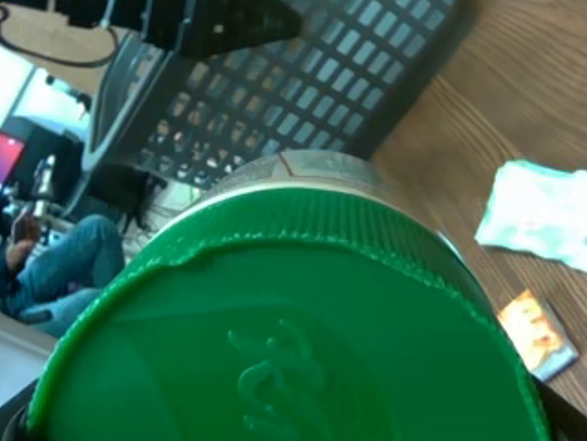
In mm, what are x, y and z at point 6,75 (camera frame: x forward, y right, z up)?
(3574, -1737, 877)

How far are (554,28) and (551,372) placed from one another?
31.8 centimetres

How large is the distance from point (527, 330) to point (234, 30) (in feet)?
0.933

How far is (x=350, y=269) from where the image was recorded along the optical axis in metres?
0.083

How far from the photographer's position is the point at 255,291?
0.083 meters

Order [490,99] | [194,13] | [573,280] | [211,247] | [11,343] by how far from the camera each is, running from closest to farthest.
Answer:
[211,247]
[194,13]
[573,280]
[11,343]
[490,99]

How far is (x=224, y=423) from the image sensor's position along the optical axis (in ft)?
0.286

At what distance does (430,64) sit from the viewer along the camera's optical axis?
0.648 meters

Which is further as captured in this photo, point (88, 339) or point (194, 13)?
point (194, 13)

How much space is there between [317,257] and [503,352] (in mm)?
29

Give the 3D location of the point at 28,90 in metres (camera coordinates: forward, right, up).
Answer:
(3.491, -1.565, 0.769)

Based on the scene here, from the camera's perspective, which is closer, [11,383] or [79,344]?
[79,344]

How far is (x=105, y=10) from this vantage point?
37.0cm

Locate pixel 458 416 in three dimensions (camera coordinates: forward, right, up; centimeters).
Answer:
(8.5, 2.3, -2.8)

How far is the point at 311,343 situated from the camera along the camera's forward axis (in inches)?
3.36

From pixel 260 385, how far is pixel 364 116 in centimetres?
60.1

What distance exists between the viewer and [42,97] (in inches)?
138.50

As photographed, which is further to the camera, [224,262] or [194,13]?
[194,13]

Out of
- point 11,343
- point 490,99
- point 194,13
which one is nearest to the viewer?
point 194,13

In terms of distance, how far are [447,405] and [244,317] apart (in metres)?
0.031

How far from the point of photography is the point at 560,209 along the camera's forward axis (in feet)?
1.406

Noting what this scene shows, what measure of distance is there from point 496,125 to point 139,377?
1.719 ft

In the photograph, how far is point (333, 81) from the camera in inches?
24.58
